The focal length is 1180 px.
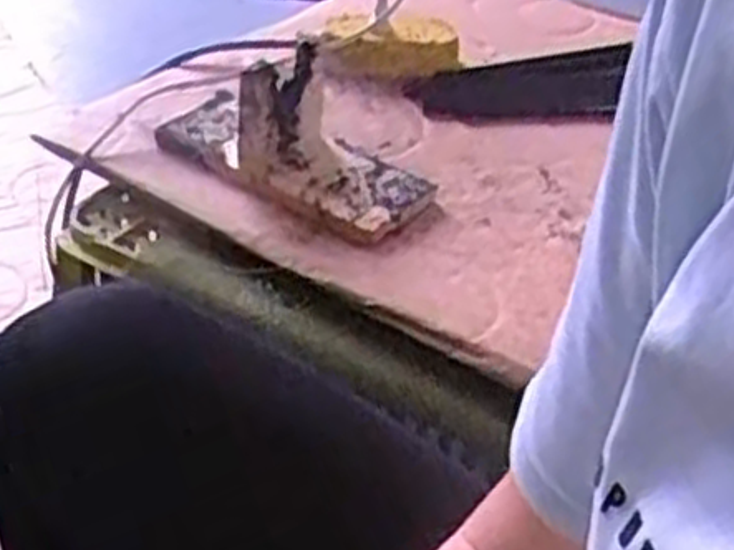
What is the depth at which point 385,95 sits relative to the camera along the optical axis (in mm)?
940

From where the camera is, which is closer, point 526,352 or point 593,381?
point 593,381

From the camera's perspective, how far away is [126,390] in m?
0.562

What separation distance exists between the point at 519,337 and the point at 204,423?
0.218 meters

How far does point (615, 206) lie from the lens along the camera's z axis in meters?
0.357

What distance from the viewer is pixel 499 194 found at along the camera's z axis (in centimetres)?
86.4

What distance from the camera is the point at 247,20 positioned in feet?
6.343

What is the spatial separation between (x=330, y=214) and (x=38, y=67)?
3.318 ft

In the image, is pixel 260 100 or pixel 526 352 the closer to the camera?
pixel 526 352

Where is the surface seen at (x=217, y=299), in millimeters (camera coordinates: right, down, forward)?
(-96, 15, 757)

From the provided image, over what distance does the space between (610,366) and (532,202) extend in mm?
499

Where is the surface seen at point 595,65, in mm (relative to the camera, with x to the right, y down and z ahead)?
(195, -180, 1034)

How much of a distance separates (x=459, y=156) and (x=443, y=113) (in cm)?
6.6

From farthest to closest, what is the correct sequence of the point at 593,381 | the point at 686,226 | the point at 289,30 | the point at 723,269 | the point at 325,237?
the point at 289,30 → the point at 325,237 → the point at 593,381 → the point at 686,226 → the point at 723,269

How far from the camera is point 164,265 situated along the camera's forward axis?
79.0cm

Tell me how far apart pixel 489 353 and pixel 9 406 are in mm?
291

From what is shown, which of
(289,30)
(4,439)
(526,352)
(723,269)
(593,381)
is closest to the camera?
(723,269)

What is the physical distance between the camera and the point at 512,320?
727 mm

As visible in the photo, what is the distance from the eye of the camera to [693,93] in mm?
310

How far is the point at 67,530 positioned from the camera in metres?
0.557

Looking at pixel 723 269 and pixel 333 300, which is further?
pixel 333 300

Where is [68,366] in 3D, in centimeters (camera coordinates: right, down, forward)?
(-13.9, 4.3, 54.5)

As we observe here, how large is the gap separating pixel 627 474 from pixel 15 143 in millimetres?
1306
